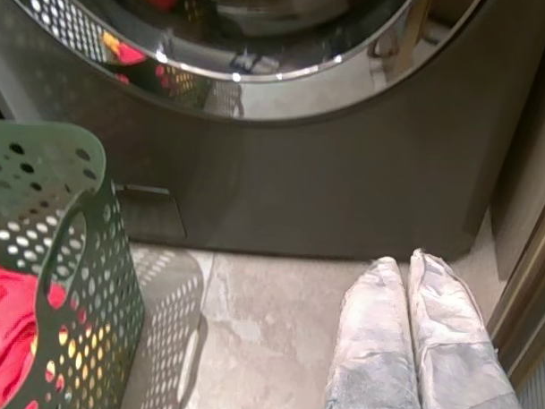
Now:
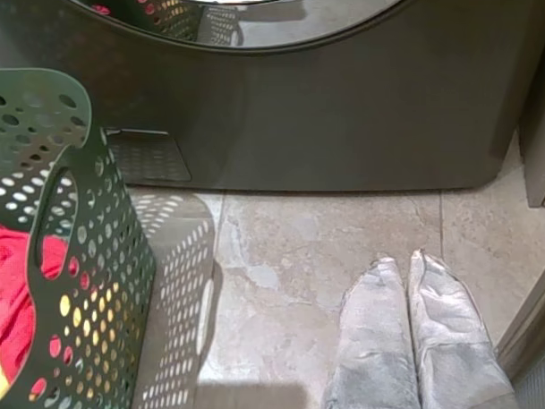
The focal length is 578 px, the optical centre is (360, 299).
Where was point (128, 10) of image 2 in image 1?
[146, 81]
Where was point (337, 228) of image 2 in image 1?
[320, 290]
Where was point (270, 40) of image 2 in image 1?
[269, 115]
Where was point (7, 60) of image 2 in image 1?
[29, 119]
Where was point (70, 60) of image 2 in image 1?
[88, 120]
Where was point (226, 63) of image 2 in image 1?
[229, 133]
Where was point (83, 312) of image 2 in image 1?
[77, 345]
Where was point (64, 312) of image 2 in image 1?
[62, 342]
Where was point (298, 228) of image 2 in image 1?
[283, 288]
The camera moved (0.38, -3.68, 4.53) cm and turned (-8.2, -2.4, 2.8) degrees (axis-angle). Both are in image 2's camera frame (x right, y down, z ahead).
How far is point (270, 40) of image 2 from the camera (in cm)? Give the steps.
Same point in image 1: (269, 115)
Lens distortion: small
Corrected for the turn = (269, 115) rotated by (8.2, 2.4, -2.8) degrees = (278, 25)
Disparity in y = 25 − 40 = -15 px
Pixels from centre = 25 − 299 = -274 px
Depth = (focal length × move down − pixels from centre × move ahead) / disparity = (578 × (-3.68) − (-274) × 4.53) / (-15) = (-2127.04 − (-1241.22)) / (-15) = -885.82 / (-15) = 59.1 cm
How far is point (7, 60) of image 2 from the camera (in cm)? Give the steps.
Same point in image 1: (29, 119)
Lens distortion: too large to triangulate
Depth by eye ≈ 64.9 cm
